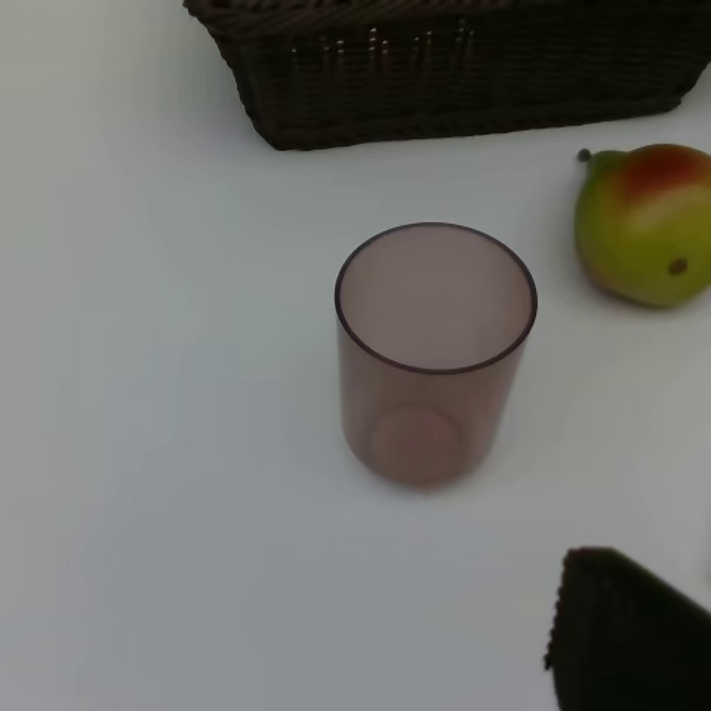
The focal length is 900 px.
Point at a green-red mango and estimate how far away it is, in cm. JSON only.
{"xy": [646, 222], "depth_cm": 40.2}
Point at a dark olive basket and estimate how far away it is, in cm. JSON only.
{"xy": [459, 74], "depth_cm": 46.0}
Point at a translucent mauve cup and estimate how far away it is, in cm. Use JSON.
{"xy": [434, 351], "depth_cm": 37.9}
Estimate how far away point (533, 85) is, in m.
0.47
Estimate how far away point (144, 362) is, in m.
0.43
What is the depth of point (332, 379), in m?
0.42
